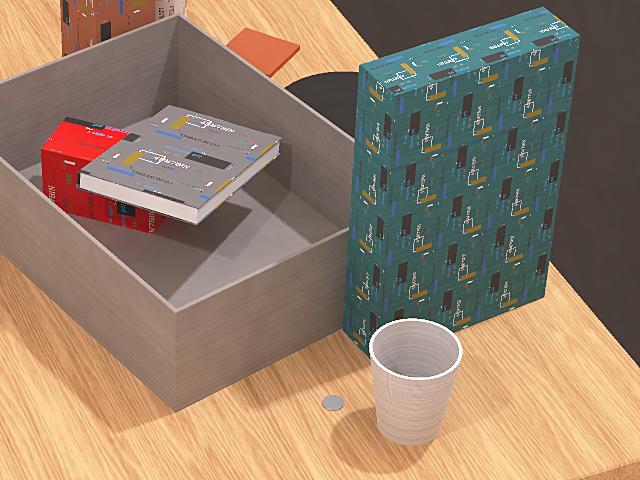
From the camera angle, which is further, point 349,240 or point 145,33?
point 145,33

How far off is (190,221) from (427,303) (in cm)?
23.7

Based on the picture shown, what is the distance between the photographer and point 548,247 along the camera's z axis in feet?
6.72

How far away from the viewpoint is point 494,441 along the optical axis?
6.315 ft

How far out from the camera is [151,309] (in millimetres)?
1897

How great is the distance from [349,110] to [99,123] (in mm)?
278

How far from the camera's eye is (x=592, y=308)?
9.058 ft

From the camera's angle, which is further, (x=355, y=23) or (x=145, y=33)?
(x=355, y=23)

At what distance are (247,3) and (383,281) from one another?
0.66 m

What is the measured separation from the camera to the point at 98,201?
2.14 m

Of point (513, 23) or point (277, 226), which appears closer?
point (513, 23)

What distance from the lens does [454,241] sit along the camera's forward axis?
196.6 cm

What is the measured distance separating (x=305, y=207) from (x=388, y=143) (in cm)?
35.1

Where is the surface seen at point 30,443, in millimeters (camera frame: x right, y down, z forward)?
(-261, 183, 1898)

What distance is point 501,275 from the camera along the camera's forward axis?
203.3 centimetres

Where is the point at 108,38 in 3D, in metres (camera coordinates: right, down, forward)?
(-0.223, -0.212, 2.221)

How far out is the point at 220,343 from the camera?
6.326ft
